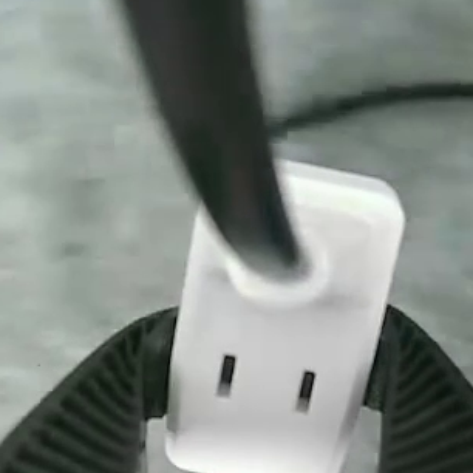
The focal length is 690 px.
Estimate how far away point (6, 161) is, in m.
0.177
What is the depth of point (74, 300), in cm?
18.4
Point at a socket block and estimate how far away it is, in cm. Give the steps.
Pixel: (285, 374)
Edges: (178, 314), (373, 356)
Span in pixels = √((373 − 178)² + (356 − 314)²) = 199 px
Actual span ≈ 3.3 cm
Depth = focal length × actual span ÷ span in pixels = 690 × 3.3 ÷ 199 = 11.4 cm
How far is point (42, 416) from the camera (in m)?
0.095
